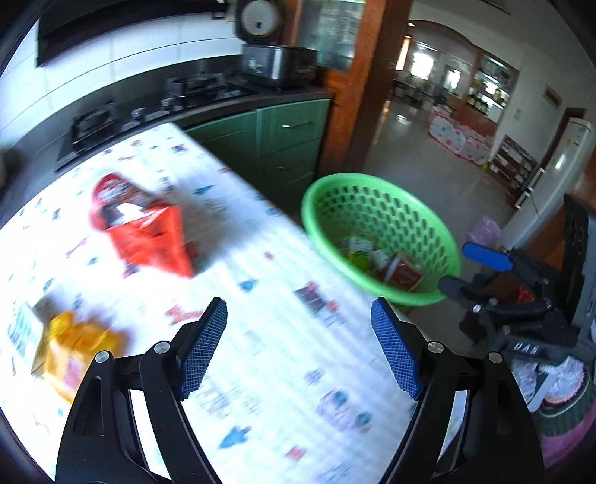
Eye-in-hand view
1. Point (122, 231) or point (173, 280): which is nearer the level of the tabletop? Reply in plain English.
Of point (122, 231) and point (173, 280), point (173, 280) is lower.
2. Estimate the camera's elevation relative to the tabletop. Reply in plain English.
The lens's height over the tabletop is 209 mm.
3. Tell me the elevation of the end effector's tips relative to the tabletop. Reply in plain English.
The tool tip's height over the tabletop is 88 mm.
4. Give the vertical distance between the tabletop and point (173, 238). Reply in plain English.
Relative to the tabletop, the height of point (173, 238) is 55 mm.
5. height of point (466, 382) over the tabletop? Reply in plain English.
Relative to the tabletop, the height of point (466, 382) is 142 mm.
